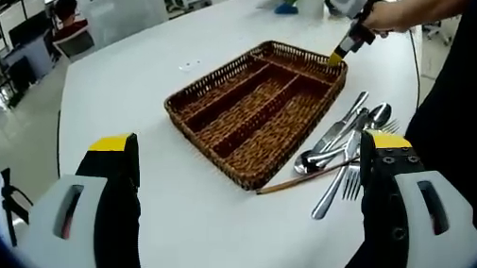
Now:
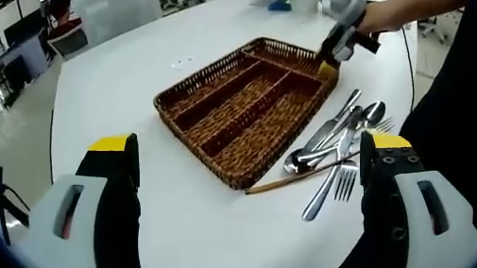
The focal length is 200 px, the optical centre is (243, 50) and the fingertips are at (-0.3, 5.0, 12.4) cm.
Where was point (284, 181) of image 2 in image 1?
[294, 181]
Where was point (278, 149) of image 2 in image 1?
[288, 150]
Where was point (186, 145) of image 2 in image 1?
[197, 147]
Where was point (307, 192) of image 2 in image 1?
[316, 192]
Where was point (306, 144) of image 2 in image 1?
[315, 146]
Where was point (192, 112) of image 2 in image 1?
[203, 115]
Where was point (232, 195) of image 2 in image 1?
[244, 196]
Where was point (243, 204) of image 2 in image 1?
[253, 204]
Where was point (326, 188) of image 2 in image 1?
[334, 187]
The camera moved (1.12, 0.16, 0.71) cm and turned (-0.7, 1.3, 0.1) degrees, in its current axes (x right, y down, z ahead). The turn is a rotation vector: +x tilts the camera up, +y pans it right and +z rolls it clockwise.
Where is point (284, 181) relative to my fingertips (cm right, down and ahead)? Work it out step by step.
Same point in image 1: (294, 181)
Lens distortion: too large to triangulate
Depth: about 24.2 cm
Right of the camera: about 6.0 cm
Down from the camera: about 19.0 cm
From the fingertips = (right, down, depth) - fingertips = (6.0, 19.0, 24.2) - (-0.3, 5.0, 12.4) = (6.3, 14.0, 11.8) cm
Between the fingers? no
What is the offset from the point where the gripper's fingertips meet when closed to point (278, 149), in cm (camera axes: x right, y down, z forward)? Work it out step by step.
Same point in image 1: (288, 150)
Lens distortion: too large to triangulate
Depth: about 27.2 cm
Right of the camera: about 5.3 cm
Down from the camera: about 14.9 cm
From the fingertips = (right, down, depth) - fingertips = (5.3, 14.9, 27.2) - (-0.3, 5.0, 12.4) = (5.6, 9.9, 14.8) cm
Between the fingers? no
